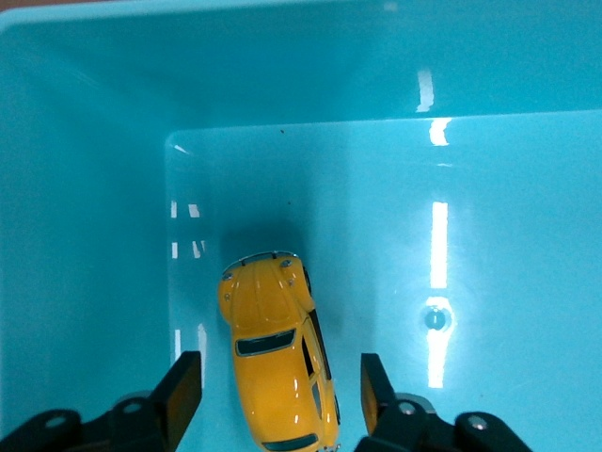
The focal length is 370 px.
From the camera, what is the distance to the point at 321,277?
0.20 m

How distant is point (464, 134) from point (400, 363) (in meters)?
0.13

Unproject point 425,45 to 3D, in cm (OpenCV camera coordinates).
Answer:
(4.2, -6.3, 12.4)

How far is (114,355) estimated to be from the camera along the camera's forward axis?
0.16 meters

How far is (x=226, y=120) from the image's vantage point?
0.19 metres

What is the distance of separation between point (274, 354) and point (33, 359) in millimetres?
89

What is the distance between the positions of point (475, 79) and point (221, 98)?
0.357 feet

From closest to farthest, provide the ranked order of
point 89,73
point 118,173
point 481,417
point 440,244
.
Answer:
1. point 481,417
2. point 89,73
3. point 118,173
4. point 440,244

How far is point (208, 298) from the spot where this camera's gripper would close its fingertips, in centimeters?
6.4

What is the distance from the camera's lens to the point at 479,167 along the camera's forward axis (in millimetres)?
190

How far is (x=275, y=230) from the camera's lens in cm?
20.1

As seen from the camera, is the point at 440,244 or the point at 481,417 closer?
the point at 481,417

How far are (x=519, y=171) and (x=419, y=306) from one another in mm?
87

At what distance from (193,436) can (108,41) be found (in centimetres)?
20.1

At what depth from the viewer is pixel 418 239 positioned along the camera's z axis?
0.636 ft

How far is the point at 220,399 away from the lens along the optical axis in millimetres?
206

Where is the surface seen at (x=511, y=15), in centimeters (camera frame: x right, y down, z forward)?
(6.2, -6.5, 10.9)

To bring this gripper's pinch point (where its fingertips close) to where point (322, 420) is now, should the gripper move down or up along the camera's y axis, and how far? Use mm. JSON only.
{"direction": "down", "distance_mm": 26}

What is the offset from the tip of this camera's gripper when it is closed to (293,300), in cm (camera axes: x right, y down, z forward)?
(0.5, -2.9, 0.7)

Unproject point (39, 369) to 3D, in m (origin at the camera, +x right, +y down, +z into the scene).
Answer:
(-0.093, 0.049, 0.128)

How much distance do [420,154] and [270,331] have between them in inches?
4.66

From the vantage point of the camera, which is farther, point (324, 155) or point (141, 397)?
point (324, 155)

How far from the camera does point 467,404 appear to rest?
194mm

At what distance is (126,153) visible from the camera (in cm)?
17.3

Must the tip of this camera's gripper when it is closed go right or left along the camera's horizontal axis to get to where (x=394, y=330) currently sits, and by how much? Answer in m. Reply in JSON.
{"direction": "right", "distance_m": 0.059}

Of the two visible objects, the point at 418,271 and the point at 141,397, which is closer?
the point at 141,397

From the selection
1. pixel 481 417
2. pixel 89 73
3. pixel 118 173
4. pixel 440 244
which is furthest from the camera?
pixel 440 244
